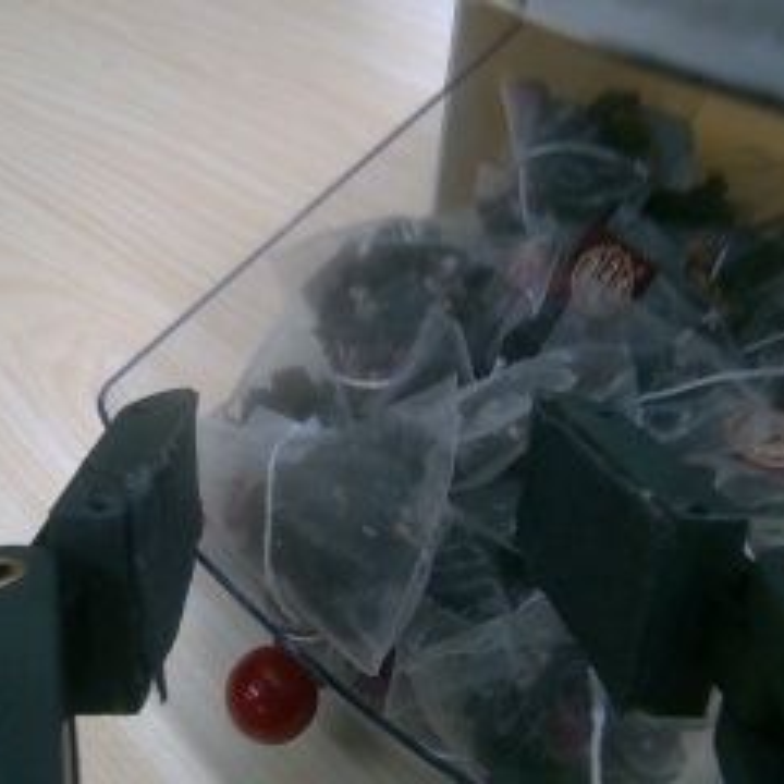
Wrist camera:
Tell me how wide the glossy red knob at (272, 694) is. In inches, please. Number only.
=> 0.7
